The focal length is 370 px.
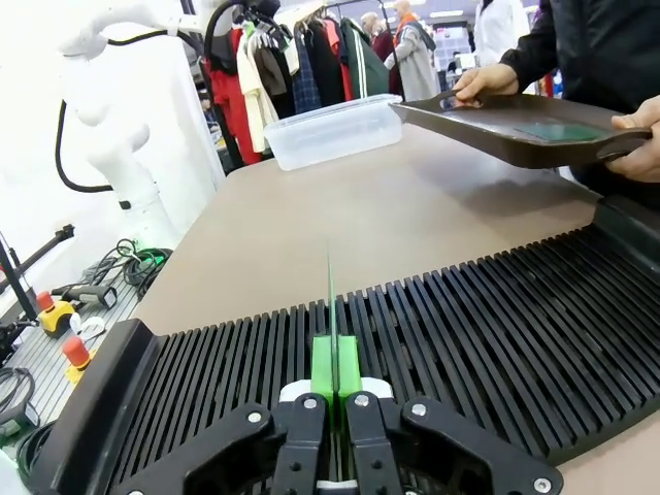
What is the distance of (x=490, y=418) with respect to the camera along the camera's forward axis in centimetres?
16.7

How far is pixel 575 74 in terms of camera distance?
1.474 ft

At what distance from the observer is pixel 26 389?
530 millimetres

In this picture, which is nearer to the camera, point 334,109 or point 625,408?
point 625,408

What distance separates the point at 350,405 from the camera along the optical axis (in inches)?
4.45

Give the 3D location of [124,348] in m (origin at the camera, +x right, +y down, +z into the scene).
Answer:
(-0.167, 0.074, 0.262)

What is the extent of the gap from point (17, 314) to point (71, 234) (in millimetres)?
578

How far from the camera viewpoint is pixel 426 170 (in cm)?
59.6

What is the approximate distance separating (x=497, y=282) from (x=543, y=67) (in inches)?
22.28

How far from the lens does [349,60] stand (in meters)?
1.74

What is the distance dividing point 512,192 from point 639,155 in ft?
0.62

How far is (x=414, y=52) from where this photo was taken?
9.358 feet

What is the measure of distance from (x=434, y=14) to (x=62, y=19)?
7505 millimetres

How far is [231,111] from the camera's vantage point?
202.8cm

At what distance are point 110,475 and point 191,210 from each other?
202.5 centimetres

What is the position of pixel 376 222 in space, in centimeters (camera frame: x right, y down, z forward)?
(5.6, -4.2, 45.7)

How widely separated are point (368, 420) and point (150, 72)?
6.948 feet

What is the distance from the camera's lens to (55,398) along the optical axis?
1.635 ft

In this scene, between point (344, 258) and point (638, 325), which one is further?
point (344, 258)

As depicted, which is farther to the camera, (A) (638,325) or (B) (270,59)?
(B) (270,59)

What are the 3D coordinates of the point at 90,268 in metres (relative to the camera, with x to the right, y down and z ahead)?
(-0.748, 0.039, 0.988)

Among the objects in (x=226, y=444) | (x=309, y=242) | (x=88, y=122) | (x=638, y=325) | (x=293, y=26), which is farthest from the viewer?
(x=293, y=26)

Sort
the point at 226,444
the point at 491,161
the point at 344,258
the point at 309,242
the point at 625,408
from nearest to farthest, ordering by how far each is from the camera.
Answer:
the point at 226,444 < the point at 625,408 < the point at 344,258 < the point at 309,242 < the point at 491,161
